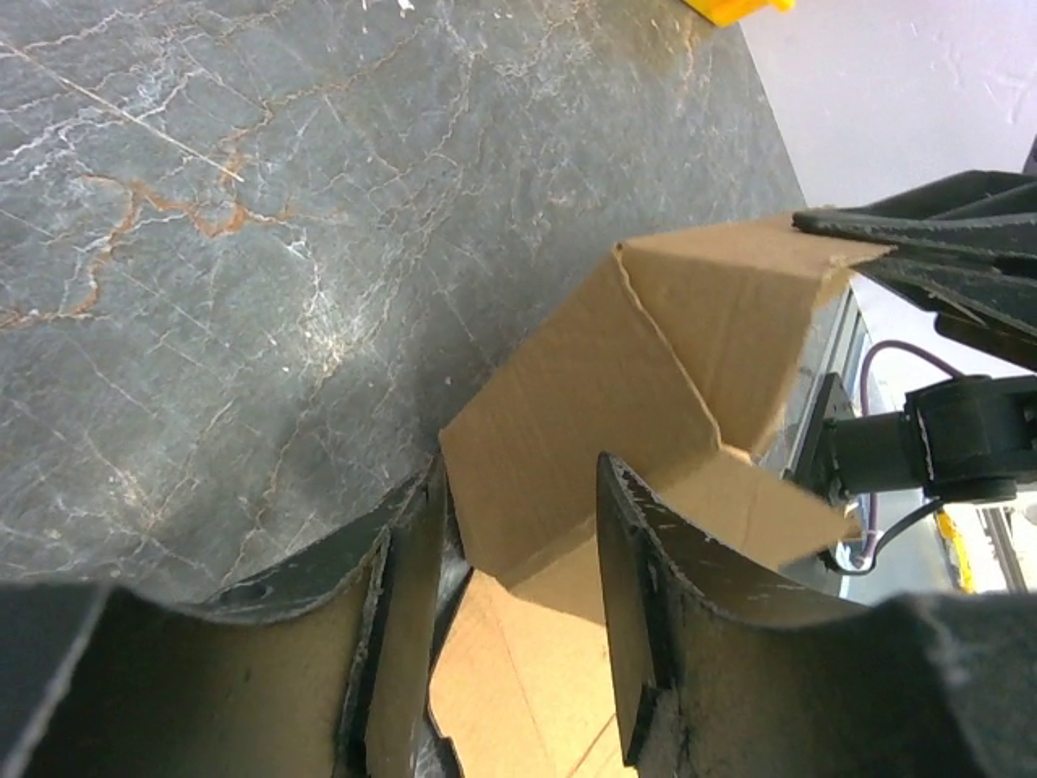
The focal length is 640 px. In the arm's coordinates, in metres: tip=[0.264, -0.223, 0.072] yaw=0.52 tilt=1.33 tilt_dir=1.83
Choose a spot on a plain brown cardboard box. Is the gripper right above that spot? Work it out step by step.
Plain brown cardboard box: at (660, 368)
Where the gripper would land: (362, 508)
Offset right in the image ≈ 0.017 m
Offset up in the image ≈ 0.022 m
Image right, in the arm's axes = (cos(yaw), sin(yaw)) = (cos(0.52), sin(0.52)) = (0.868, 0.497)
Image up, in the arm's axes = (-sin(yaw), cos(yaw)) = (-0.497, 0.868)
Move = offset right · image right + offset up · image up = 0.017 · (0.868, 0.497) + 0.022 · (-0.497, 0.868) = (0.004, 0.028) m
Goal = tip + move = (0.264, -0.223) + (0.004, 0.028) = (0.268, -0.195) m
Length of the move = √(0.004² + 0.028²) = 0.028 m
Lined up (within 0.02 m)? 0.028 ≥ 0.02, so no
